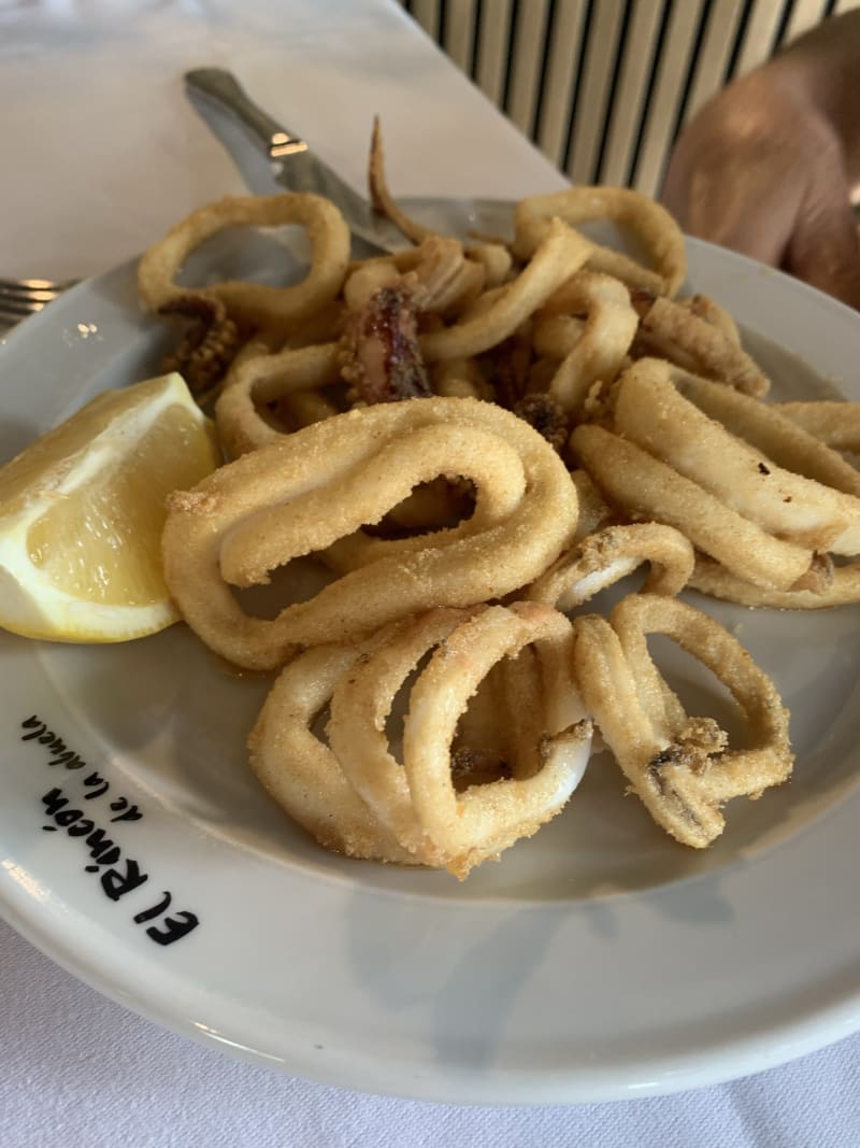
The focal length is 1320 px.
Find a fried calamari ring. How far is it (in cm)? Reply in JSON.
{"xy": [353, 498], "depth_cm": 29.5}
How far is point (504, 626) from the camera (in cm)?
27.9
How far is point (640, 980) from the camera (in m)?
0.256
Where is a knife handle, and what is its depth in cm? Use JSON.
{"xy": [244, 112], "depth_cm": 47.6}
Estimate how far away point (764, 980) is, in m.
0.255
